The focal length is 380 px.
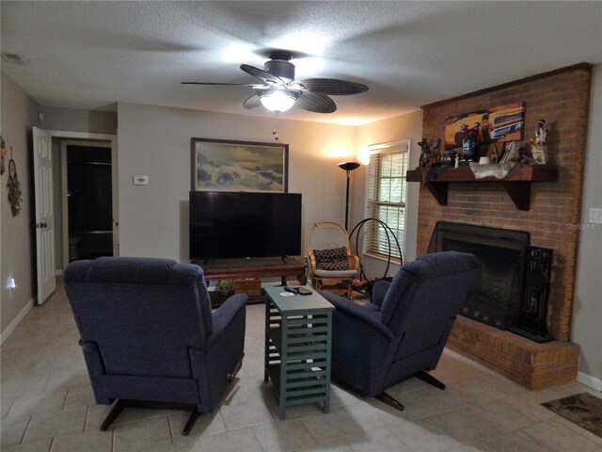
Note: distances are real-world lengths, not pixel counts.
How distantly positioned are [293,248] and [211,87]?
223 centimetres

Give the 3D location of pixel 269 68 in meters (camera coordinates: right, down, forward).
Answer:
(-0.23, -1.16, 2.83)

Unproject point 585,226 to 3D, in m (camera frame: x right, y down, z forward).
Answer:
(2.13, 0.00, 2.88)

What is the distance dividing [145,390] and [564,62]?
3.55 meters

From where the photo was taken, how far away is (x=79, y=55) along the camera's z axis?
113 inches

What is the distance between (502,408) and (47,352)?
352 centimetres

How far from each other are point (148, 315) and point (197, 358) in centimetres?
34

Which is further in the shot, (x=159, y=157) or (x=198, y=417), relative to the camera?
(x=159, y=157)

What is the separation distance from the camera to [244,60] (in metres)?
2.90

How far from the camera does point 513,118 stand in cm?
333

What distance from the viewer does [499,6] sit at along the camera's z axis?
6.53 ft

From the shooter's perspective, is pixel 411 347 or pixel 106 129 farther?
pixel 106 129

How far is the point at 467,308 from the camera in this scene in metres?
3.63

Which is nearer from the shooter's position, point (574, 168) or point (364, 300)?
point (574, 168)

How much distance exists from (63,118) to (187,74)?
252 cm

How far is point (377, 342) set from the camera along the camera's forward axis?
236 centimetres

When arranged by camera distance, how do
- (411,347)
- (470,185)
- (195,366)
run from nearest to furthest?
1. (195,366)
2. (411,347)
3. (470,185)

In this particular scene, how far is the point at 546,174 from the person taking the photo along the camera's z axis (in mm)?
2943

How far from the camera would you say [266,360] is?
2.72 metres

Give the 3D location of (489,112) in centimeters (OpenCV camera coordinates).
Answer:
(174, -105, 354)

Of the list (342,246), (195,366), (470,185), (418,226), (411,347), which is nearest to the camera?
(195,366)

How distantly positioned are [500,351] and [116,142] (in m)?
4.92

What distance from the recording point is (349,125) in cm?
557
